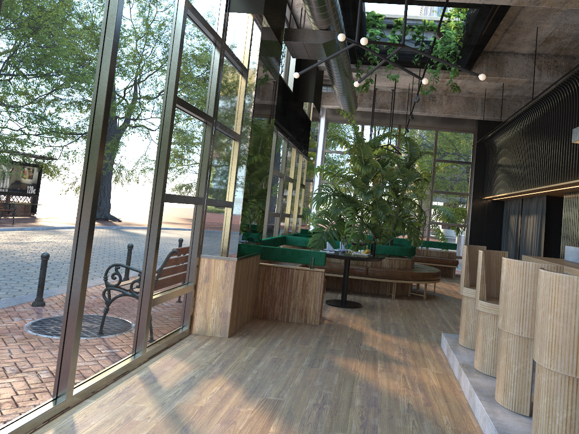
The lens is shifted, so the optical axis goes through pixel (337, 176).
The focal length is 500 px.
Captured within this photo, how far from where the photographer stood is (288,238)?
8845mm

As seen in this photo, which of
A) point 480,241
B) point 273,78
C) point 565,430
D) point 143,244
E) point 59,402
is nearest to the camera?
point 565,430

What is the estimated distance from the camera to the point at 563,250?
27.5 ft

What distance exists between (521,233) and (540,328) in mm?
8666

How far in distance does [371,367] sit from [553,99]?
5478mm

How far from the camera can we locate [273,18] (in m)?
5.60

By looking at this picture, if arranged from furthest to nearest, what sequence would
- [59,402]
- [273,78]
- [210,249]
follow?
[273,78] > [210,249] > [59,402]

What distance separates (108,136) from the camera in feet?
10.8

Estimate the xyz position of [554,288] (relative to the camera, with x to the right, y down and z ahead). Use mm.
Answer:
(1097, 563, 2529)

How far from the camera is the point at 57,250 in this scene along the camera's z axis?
2.86 meters

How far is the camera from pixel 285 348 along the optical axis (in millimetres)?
4722

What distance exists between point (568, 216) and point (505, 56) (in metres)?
2.98

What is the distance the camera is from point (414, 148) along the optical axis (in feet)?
31.6

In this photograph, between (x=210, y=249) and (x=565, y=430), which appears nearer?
(x=565, y=430)

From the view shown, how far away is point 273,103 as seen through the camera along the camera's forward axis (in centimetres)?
600

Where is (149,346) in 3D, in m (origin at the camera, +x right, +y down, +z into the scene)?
(-1.56, 1.41, 4.17)

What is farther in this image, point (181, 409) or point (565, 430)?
point (181, 409)

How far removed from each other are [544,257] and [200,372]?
142 inches

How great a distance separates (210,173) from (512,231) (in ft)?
27.2

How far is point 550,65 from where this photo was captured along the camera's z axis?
8850 mm

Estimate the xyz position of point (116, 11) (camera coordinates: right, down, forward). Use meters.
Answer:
(-1.39, -1.04, 3.14)

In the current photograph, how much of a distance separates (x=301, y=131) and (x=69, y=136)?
632 centimetres

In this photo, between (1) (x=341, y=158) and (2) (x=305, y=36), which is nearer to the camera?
(2) (x=305, y=36)
